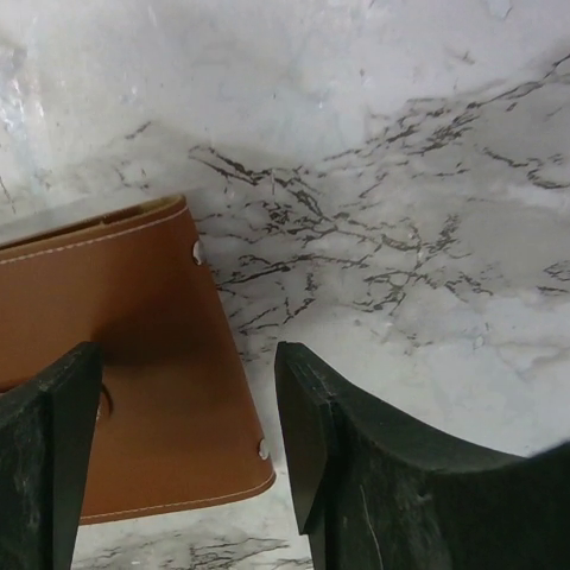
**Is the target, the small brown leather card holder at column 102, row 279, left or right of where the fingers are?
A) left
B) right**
A

